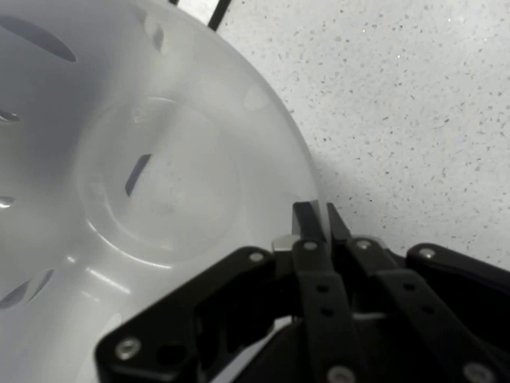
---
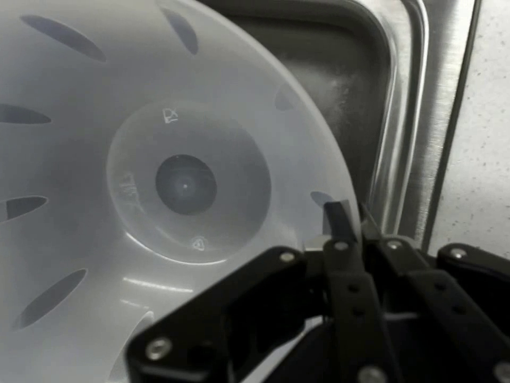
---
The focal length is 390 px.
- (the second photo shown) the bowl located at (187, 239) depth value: 10in
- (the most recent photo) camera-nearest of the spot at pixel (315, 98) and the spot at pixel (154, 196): the spot at pixel (154, 196)
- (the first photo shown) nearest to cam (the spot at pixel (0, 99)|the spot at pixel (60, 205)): the spot at pixel (0, 99)
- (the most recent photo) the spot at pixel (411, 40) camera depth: 11in
